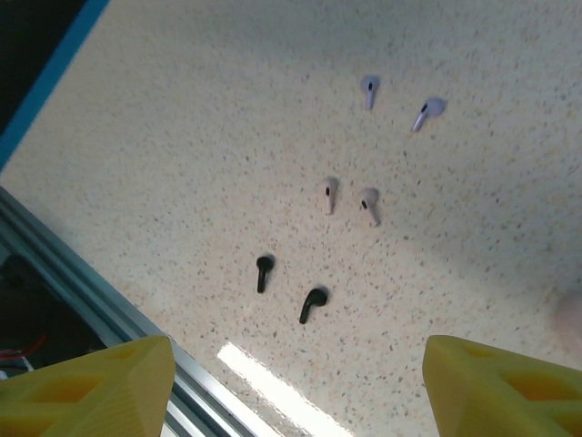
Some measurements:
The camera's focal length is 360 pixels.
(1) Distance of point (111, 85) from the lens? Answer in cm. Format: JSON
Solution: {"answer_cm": 48.6}
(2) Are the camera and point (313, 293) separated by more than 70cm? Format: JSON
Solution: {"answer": false}
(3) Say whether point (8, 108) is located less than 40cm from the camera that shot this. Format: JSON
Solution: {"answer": false}
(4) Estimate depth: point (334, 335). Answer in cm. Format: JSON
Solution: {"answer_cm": 28.8}
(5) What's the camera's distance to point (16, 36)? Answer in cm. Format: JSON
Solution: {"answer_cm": 54.2}
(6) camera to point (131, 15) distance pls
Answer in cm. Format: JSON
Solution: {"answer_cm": 51.4}
